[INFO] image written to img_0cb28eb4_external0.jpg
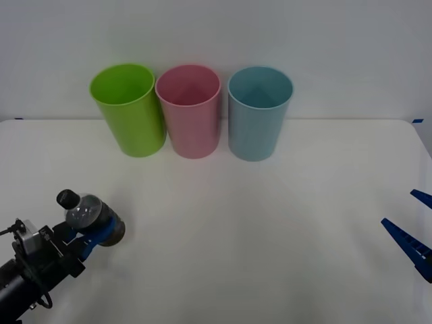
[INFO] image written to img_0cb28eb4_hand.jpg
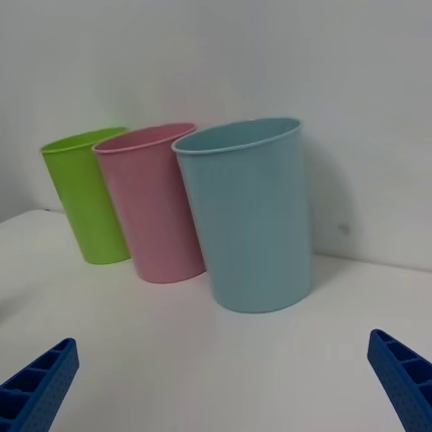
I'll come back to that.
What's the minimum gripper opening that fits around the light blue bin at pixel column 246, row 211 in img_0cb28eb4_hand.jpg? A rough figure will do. about 146 mm
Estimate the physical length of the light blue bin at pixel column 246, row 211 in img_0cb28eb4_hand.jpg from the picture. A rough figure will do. about 273 mm
